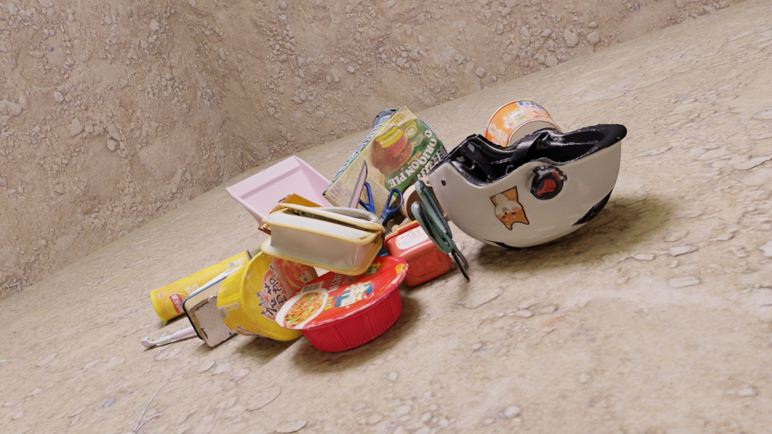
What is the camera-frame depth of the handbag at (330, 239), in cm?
83.8
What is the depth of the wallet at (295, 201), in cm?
125.4
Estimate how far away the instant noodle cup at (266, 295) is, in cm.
85.0
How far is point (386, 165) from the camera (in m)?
1.069
